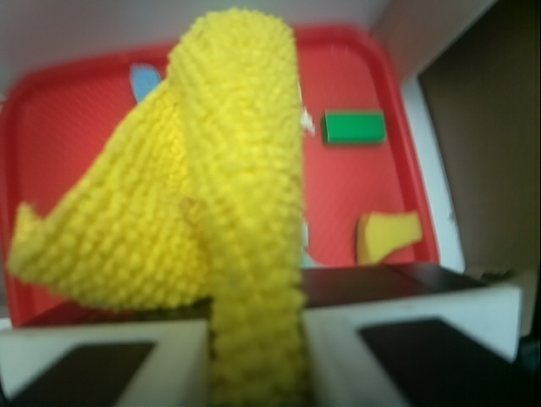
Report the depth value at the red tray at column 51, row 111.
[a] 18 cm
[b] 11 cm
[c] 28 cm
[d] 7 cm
c
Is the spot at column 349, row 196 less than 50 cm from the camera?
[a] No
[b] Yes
b
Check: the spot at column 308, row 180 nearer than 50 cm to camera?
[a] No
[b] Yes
b
